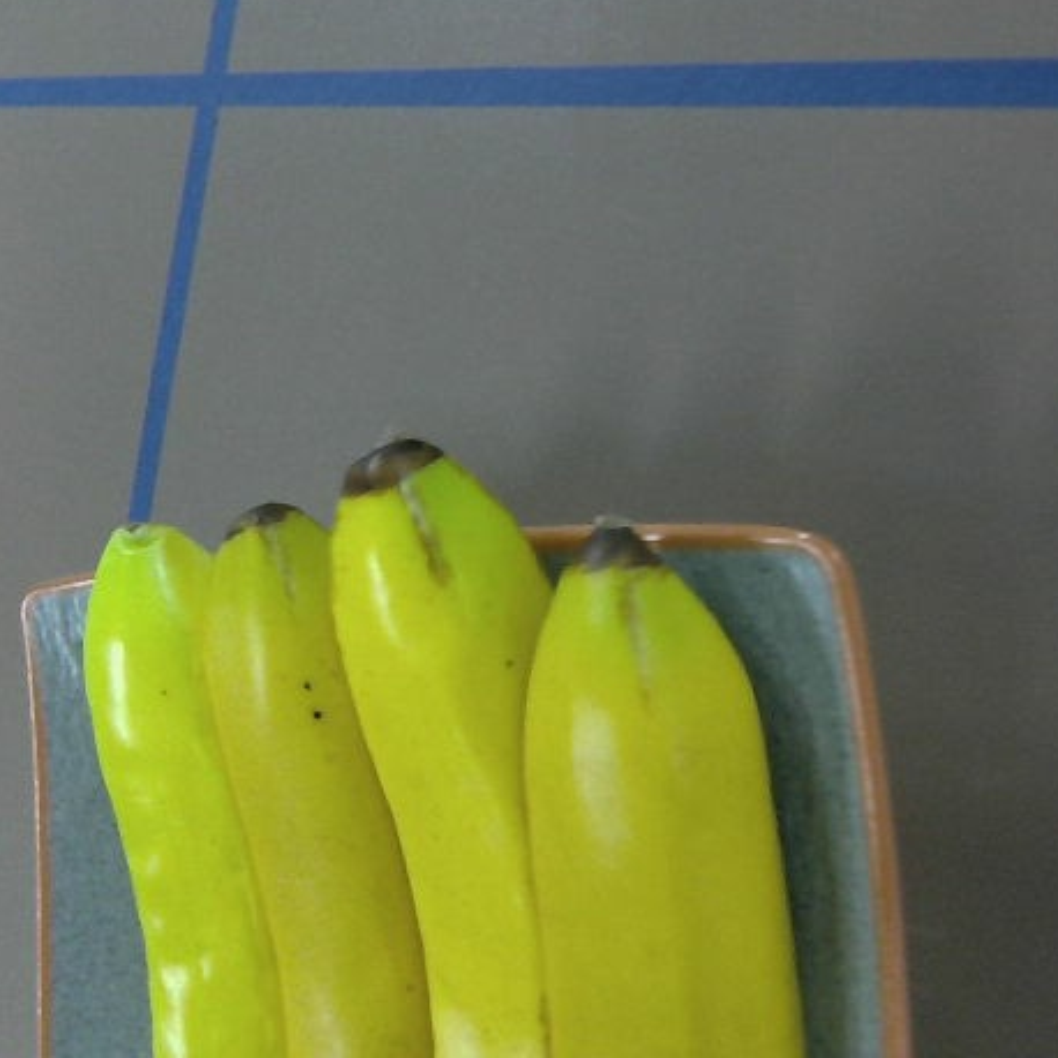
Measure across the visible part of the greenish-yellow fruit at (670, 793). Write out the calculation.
Actual span ≈ 3.6 cm
Endpoints: (529, 808), (768, 784)
Span in the image = √((768 − 529)² + (808 − 784)²) = 240 px
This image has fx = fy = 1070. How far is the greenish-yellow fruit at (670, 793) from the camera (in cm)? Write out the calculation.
Depth = focal length × actual span / span in the image = 1070 × 3.6 / 240 = 16.1 cm
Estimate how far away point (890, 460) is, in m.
0.229
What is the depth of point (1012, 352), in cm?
21.8
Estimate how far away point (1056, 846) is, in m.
0.211
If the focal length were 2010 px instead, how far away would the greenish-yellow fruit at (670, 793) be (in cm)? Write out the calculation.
Depth = focal length × actual span / span in the image = 2010 × 3.6 / 240 = 30.1 cm
